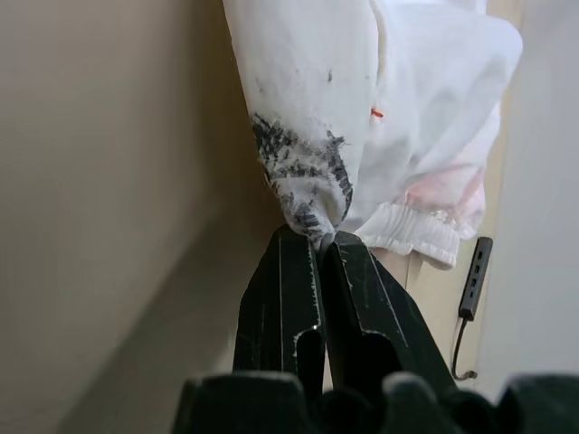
depth diff the point at (516, 40) - the point at (140, 258):
6.7 centimetres
deeper object, the point at (232, 411) vs the point at (259, 141):
The point at (259, 141)
measured depth of the point at (401, 92):
10.4 centimetres
d(the point at (140, 258), the point at (232, 411)):
4.2 centimetres
the point at (181, 126) distance to camera:
7.9 centimetres
